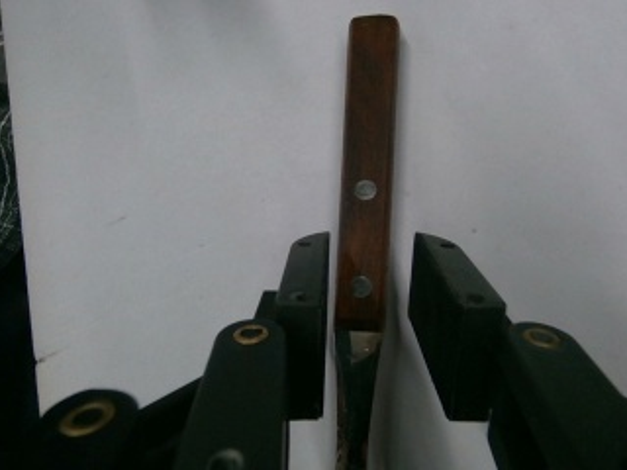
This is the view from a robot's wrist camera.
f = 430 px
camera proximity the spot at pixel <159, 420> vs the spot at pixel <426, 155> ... the spot at pixel <159, 420>
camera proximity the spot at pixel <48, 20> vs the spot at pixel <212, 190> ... the spot at pixel <212, 190>
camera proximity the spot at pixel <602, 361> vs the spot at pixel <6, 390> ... the spot at pixel <602, 361>
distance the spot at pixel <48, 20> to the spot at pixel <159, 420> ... 175 mm
